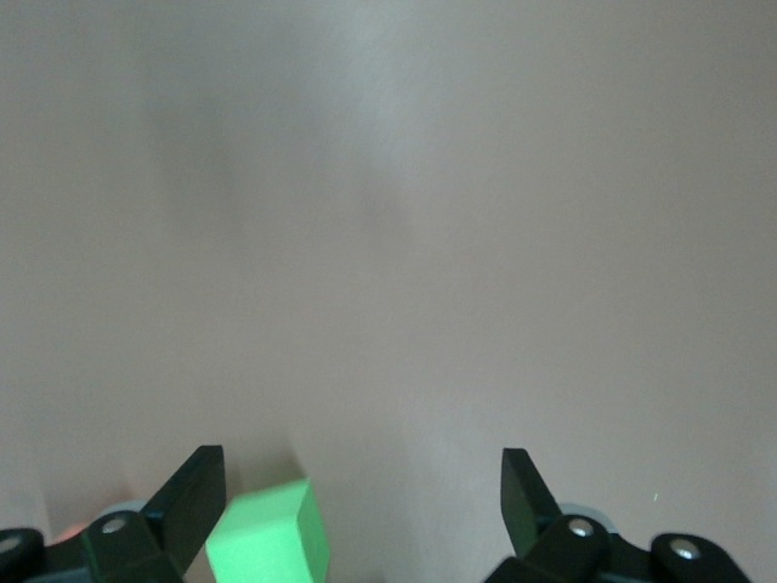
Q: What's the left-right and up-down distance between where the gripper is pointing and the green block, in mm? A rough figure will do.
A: 70 mm to the left, 105 mm down.
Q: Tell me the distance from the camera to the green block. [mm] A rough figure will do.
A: Approx. 303 mm.
